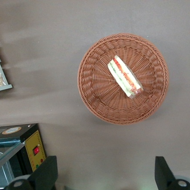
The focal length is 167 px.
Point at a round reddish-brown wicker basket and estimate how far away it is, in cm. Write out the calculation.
Pixel: (94, 88)
Opposite edges: (77, 79), (168, 79)
Span in pixels = 168 - 77 = 91 px
Physical span: about 29.1 cm
Depth = focal length * physical span / span in pixels = 167 * 29.1 / 91 = 53.4 cm
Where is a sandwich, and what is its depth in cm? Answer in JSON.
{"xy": [123, 77], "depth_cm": 49.1}
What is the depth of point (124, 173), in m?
0.694
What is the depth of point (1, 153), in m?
0.477
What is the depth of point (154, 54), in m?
0.512
